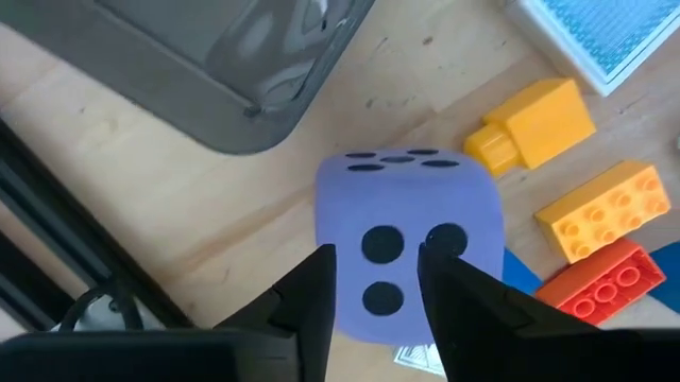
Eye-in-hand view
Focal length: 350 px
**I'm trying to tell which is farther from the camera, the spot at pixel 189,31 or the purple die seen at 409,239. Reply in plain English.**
The spot at pixel 189,31 is more distant.

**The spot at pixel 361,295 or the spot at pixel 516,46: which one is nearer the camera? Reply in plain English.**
The spot at pixel 361,295.

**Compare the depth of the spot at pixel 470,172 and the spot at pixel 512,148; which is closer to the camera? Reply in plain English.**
I'd say the spot at pixel 470,172.

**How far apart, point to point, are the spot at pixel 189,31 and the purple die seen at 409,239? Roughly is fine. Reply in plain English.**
Estimated: 156 millimeters.

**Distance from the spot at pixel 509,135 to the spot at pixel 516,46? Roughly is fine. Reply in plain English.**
Around 51 millimeters.

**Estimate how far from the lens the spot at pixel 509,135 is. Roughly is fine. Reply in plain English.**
It's about 174 millimeters away.

